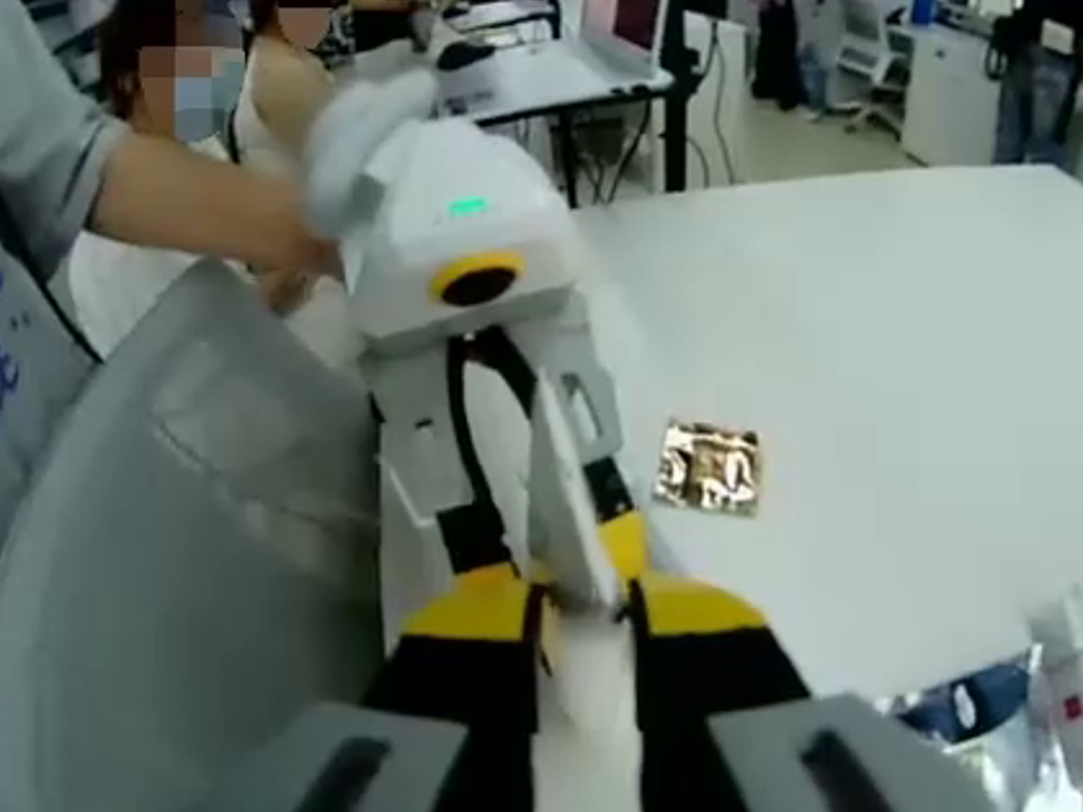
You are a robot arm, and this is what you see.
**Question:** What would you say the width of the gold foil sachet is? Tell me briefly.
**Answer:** Around 2.5 inches, I'd say.

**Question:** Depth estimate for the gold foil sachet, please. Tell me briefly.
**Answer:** Roughly 12.6 inches.

